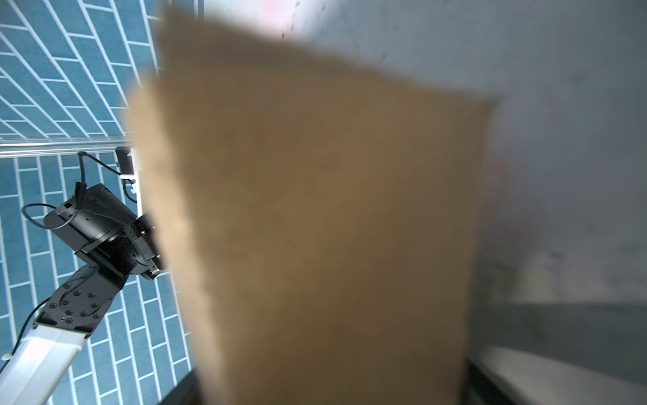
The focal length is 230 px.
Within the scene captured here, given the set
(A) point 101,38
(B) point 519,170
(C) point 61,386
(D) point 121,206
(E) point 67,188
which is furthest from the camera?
(E) point 67,188

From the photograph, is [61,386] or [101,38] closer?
[101,38]

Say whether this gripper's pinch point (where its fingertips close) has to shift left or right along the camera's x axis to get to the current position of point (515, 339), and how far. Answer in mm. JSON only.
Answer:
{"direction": "right", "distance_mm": 61}

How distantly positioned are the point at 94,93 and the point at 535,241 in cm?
81.7

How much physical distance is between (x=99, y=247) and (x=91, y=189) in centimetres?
7.5

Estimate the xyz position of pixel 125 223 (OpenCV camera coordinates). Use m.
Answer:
(-0.277, 0.014, 0.309)

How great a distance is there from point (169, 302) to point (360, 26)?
2.793 feet

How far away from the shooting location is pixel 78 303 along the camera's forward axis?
0.950ft

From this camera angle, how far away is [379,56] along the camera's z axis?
0.324 feet

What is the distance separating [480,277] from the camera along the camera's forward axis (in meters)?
0.08

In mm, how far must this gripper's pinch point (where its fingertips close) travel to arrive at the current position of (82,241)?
374

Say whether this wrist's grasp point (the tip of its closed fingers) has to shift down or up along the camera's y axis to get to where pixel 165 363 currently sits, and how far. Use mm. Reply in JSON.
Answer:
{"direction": "down", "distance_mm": 367}

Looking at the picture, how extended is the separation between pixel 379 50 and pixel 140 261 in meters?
0.38

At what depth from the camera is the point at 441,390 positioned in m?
0.07

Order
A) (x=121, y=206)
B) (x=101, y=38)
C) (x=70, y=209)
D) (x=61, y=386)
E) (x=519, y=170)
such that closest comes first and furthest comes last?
(x=519, y=170) < (x=70, y=209) < (x=121, y=206) < (x=101, y=38) < (x=61, y=386)

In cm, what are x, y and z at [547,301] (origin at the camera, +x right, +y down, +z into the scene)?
(6.2, 2.4, 6.4)

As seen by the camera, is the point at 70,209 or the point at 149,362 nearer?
the point at 70,209

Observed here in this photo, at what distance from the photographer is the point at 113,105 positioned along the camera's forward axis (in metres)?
0.58

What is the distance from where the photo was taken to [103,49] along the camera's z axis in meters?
0.45

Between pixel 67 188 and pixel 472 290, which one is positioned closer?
pixel 472 290

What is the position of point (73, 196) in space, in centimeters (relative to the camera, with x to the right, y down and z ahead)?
(-32.0, -1.8, 28.5)

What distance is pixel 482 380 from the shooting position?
2.63 inches

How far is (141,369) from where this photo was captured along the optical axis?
2.113 ft

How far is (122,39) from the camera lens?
1.441ft

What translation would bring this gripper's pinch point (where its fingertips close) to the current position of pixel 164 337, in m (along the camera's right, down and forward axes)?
(-0.493, 0.299, 0.586)

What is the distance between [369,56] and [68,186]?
3.057ft
